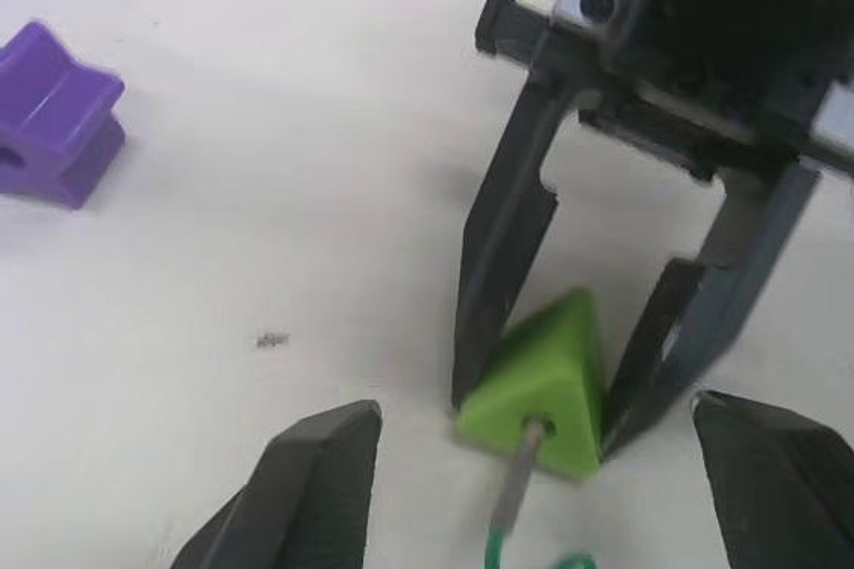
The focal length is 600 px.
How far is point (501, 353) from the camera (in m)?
0.134
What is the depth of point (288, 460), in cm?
6.9
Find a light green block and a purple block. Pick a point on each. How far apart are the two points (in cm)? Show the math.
Light green block: at (542, 371), depth ≈ 11.8 cm
Purple block: at (62, 136), depth ≈ 13.5 cm
Gap across the image ≈ 12.1 cm
Depth gap = 13.5 − 11.8 = 1.7 cm
Straight-line distance = √(gap across the image² + depth gap²) = √(12.1² + 1.7²) = 12.2 cm
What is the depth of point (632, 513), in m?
0.131
